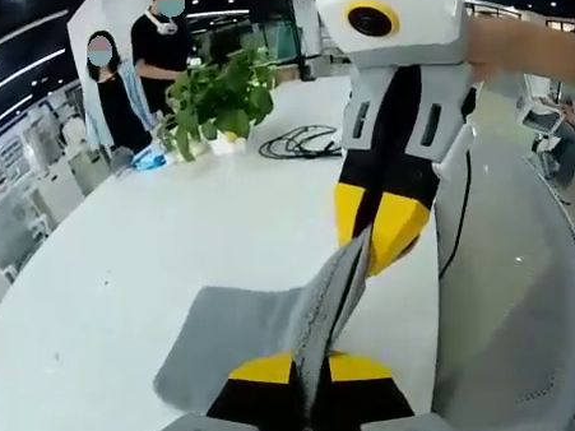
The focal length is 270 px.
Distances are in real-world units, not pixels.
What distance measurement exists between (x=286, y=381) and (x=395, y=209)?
9.7cm

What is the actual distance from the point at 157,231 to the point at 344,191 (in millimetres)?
525

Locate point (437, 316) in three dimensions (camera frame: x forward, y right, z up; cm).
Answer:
(28.6, 18.8, -12.8)

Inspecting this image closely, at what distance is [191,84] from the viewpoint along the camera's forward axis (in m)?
0.656

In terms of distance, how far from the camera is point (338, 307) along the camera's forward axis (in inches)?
4.44

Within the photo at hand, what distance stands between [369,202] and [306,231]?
12.51 inches

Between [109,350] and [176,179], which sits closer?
[109,350]

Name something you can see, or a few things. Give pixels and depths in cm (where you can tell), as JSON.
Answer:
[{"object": "potted plant", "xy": [218, 98], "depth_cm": 66.3}, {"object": "white table", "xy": [114, 251], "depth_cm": 54.1}, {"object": "grey towel", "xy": [241, 329], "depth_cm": 33.3}, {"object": "grey mesh chair", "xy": [541, 390]}, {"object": "black cable", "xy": [300, 143]}]

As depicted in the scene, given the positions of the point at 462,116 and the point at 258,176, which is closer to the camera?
the point at 462,116

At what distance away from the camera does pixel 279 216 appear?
51.4 centimetres

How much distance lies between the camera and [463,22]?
88mm

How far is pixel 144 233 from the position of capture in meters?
0.566

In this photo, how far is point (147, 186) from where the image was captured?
776 millimetres

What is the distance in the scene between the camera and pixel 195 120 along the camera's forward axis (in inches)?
26.67

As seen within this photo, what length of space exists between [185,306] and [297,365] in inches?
13.29

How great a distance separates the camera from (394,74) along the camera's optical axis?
0.464 feet

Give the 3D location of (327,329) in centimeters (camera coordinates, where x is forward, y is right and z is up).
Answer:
(10.5, 1.6, -4.8)

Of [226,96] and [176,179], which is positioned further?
[176,179]
